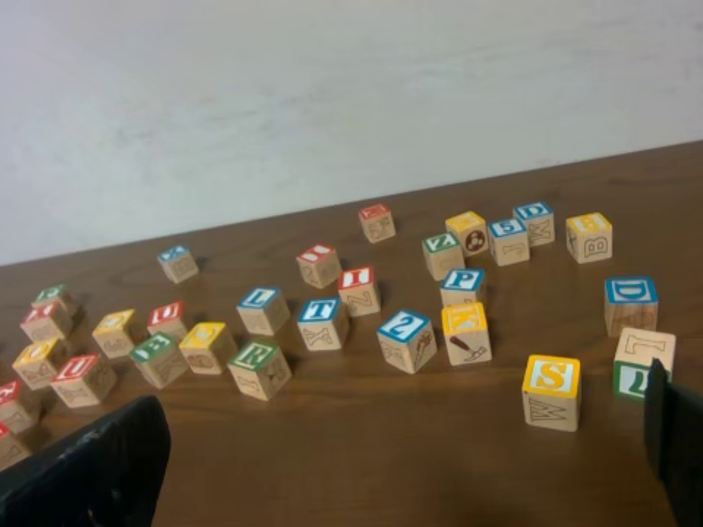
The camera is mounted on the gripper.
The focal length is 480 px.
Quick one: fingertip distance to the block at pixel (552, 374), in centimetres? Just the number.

20.6

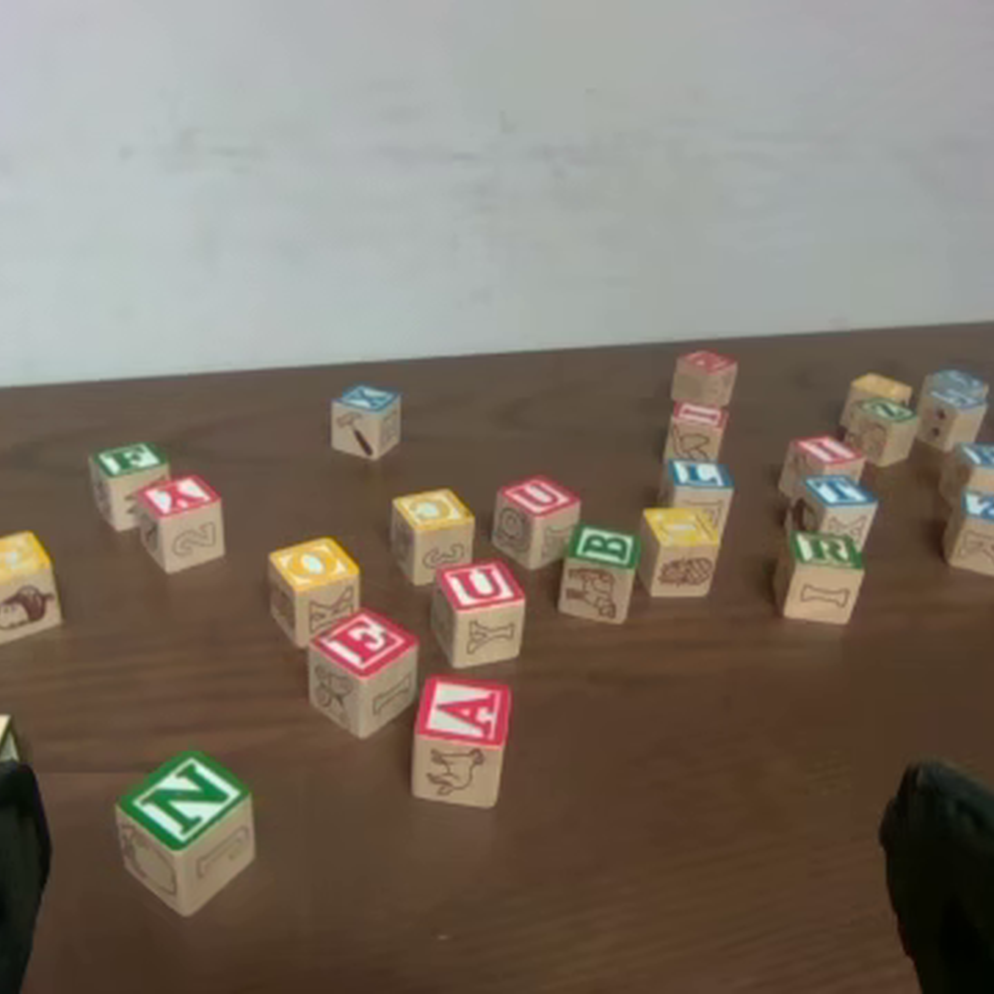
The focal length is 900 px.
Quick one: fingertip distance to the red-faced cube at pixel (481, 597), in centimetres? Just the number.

26.4

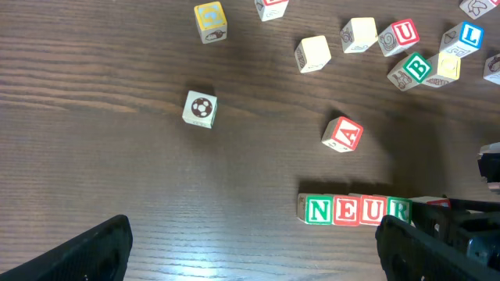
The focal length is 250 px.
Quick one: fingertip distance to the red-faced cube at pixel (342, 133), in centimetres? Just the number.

21.3

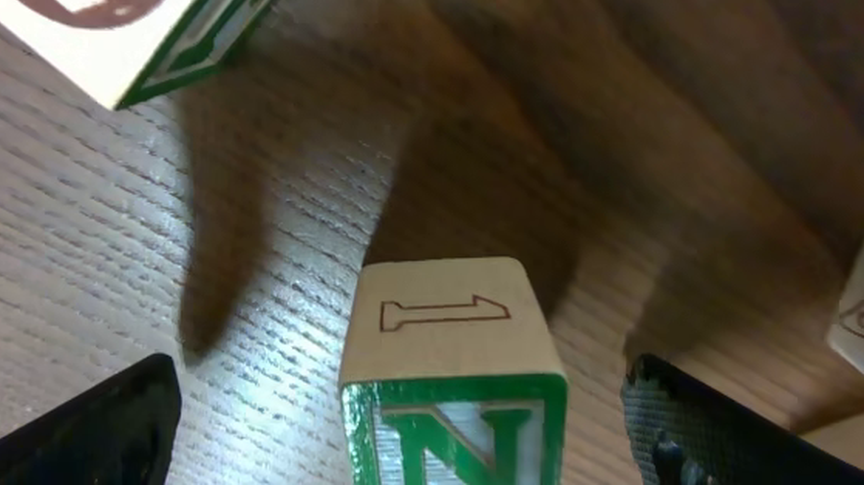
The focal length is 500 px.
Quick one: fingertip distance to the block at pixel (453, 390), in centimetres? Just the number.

3.3

